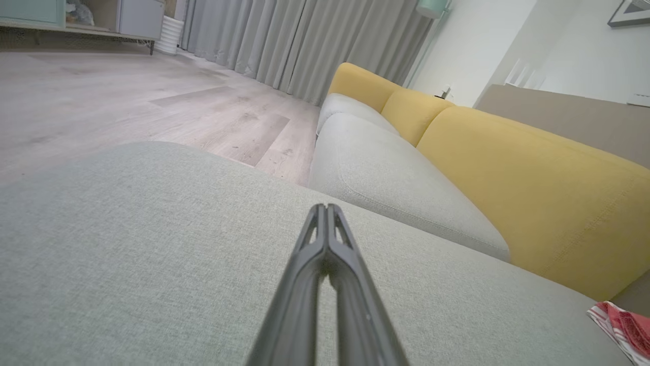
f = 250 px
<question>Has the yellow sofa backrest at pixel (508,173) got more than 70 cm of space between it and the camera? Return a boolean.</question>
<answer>true</answer>
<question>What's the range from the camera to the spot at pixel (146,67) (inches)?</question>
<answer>74.3 in or so.</answer>
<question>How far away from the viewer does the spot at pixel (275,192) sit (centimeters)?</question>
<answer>I'd say 36.0 cm.</answer>
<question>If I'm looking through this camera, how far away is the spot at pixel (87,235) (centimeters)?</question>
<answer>19.1 cm from the camera.</answer>
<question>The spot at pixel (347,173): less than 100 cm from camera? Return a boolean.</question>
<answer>true</answer>
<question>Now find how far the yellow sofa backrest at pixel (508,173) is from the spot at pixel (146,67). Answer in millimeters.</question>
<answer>It comes to 2465 mm.</answer>
